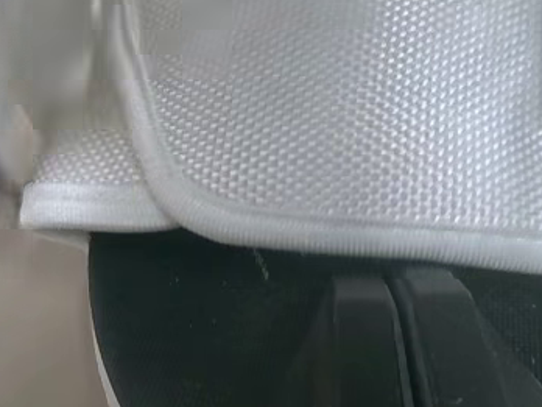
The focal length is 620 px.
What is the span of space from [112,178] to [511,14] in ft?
0.24

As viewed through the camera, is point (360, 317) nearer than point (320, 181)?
Yes

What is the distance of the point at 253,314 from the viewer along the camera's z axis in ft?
0.31

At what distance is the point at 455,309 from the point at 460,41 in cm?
5.5

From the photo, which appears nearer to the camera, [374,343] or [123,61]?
[374,343]

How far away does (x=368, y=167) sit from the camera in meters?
0.10

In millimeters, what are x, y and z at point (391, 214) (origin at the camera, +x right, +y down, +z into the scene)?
(18, 2, 91)

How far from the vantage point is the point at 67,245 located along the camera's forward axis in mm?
120

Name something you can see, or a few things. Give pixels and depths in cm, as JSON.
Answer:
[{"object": "black insole", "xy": [193, 350], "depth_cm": 9.7}]

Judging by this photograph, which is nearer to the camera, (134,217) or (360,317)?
(360,317)

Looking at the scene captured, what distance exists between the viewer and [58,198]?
103 mm

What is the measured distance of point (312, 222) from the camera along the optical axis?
9.3 cm

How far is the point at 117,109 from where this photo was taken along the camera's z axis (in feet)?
0.34

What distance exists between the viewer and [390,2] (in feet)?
0.35

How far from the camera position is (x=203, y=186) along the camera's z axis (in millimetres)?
100

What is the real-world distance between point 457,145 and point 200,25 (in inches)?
2.05

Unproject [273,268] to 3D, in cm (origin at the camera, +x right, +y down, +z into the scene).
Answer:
(0.1, 1.0, 9.6)
